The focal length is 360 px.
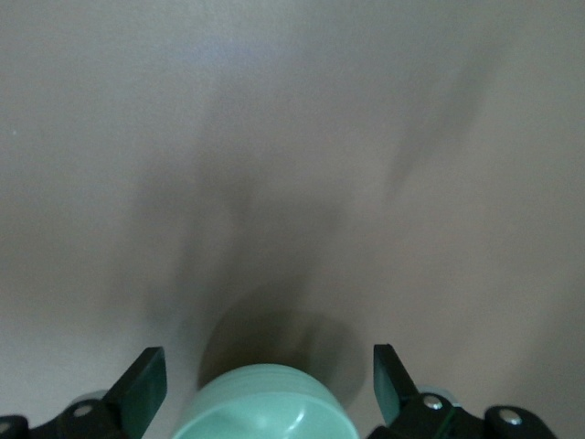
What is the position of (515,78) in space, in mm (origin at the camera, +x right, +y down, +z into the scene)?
(142, -92, 225)

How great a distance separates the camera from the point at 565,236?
10.84 inches

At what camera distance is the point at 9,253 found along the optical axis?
21.0 cm

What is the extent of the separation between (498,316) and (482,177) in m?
0.126

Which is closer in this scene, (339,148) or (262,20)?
(262,20)

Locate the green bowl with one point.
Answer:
(274, 408)

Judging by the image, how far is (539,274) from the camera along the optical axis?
28.5cm

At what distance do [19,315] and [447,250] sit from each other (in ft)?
0.965

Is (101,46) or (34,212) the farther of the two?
(34,212)

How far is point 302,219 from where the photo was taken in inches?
9.23

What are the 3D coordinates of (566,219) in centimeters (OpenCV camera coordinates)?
(20.9, -0.1, 27.0)

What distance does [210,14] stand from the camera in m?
0.186

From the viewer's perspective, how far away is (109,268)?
0.734ft

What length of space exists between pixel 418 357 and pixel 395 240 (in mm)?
112

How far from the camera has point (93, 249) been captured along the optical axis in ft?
0.714

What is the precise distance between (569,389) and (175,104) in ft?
1.395

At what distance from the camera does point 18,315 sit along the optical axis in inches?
8.82

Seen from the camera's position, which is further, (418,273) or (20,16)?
(418,273)
